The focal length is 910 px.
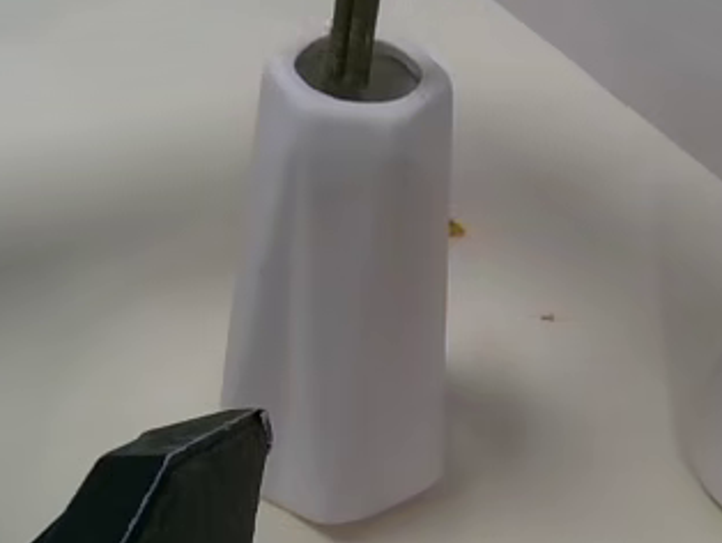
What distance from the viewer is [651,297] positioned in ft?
1.317

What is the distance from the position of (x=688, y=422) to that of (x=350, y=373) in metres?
0.163

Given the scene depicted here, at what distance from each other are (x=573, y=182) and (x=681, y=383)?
0.454ft

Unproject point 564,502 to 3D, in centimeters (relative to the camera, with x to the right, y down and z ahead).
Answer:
(7.2, 8.2, 31.4)

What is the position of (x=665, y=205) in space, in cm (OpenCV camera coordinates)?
(15.7, -3.4, 45.8)

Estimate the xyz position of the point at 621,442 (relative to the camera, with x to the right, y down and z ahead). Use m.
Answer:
(0.100, 0.065, 0.336)

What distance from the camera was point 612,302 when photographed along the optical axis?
396 mm

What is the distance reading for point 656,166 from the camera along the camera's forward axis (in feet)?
1.586

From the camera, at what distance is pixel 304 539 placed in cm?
29.3

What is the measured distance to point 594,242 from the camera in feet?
1.405

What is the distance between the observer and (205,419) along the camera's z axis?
9.9 cm

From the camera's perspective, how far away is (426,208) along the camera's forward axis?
0.236 m

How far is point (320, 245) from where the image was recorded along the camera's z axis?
23.2 cm

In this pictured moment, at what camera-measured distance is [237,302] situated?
0.261 m

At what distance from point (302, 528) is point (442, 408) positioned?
0.199 ft

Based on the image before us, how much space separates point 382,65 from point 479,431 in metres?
0.151

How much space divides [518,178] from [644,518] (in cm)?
20.3
